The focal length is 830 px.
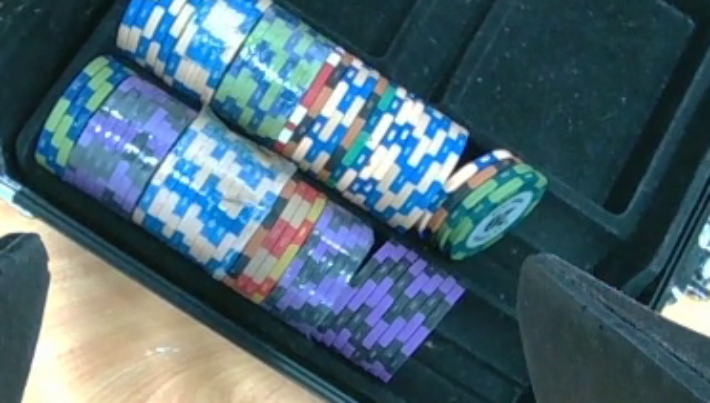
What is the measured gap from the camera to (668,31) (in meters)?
0.323

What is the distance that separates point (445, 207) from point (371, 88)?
0.142 ft

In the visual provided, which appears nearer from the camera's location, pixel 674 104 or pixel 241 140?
pixel 241 140

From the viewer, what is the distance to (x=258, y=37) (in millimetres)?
245

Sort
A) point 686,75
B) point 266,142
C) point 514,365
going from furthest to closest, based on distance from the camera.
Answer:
point 686,75
point 514,365
point 266,142

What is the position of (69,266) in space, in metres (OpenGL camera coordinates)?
(-0.096, -0.022, -0.269)

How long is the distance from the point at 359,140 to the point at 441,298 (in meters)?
0.053

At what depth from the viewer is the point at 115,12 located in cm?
24.3

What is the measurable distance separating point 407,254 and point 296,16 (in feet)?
0.304

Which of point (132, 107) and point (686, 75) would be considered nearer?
point (132, 107)

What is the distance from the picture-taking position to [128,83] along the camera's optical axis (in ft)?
0.783

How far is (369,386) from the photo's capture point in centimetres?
25.7

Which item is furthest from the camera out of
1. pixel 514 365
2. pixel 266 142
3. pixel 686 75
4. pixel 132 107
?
pixel 686 75

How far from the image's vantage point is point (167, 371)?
27.2cm

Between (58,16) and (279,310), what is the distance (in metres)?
0.110

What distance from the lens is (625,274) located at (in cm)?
27.7

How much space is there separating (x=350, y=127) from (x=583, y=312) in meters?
0.138

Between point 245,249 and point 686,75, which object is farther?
point 686,75

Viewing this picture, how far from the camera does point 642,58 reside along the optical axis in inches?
12.55

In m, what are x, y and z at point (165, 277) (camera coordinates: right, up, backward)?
(-0.059, -0.023, -0.252)

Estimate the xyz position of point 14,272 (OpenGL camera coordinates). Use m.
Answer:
(-0.055, -0.011, -0.130)

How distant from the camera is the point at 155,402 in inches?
10.64

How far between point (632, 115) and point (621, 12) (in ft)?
0.132
